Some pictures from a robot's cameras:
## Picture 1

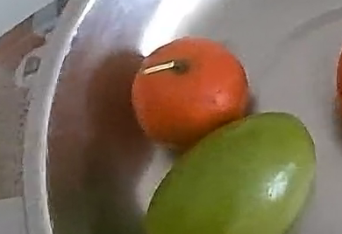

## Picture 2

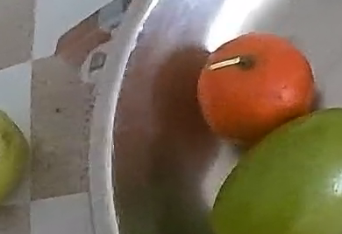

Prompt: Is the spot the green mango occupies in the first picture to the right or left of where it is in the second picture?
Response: left

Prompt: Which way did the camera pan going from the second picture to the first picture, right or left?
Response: right

